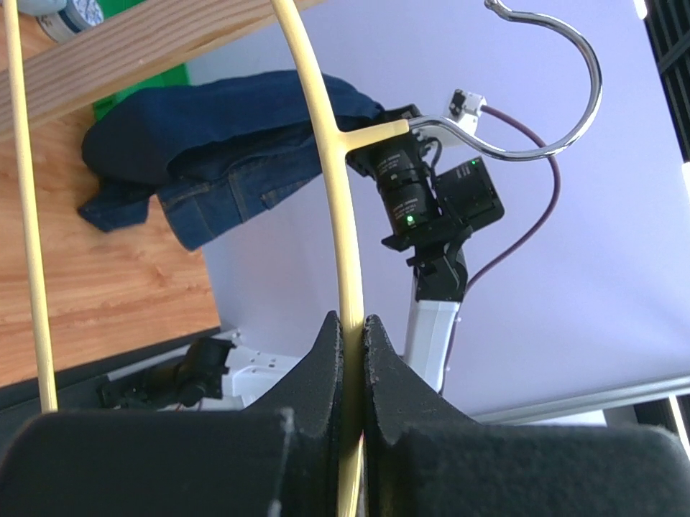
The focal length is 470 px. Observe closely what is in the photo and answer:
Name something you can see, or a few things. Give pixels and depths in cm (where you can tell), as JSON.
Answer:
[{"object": "steel hook", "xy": [596, 85]}, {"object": "trousers", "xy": [216, 151], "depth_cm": 64.9}]

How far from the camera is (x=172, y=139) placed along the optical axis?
2.042ft

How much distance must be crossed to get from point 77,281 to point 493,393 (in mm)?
738

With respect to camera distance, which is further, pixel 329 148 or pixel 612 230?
pixel 612 230

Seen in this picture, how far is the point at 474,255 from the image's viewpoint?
889 millimetres

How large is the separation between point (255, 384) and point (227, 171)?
0.308 metres

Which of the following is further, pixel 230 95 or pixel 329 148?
pixel 230 95

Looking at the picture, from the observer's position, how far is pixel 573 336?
84.6 centimetres

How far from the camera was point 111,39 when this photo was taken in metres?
0.356

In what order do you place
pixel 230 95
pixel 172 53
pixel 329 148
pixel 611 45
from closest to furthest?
pixel 329 148, pixel 172 53, pixel 230 95, pixel 611 45

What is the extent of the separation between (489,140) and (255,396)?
62.1 cm

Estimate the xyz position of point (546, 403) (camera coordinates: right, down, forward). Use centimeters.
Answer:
(37.9, 27.3, 86.0)

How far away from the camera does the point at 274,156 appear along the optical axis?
0.651 m

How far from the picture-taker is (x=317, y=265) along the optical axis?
972mm

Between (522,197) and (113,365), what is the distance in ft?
2.446

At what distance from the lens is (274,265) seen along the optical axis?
0.995m

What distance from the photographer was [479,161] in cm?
48.2

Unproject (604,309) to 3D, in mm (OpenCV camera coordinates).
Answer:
(472, 94, 831)
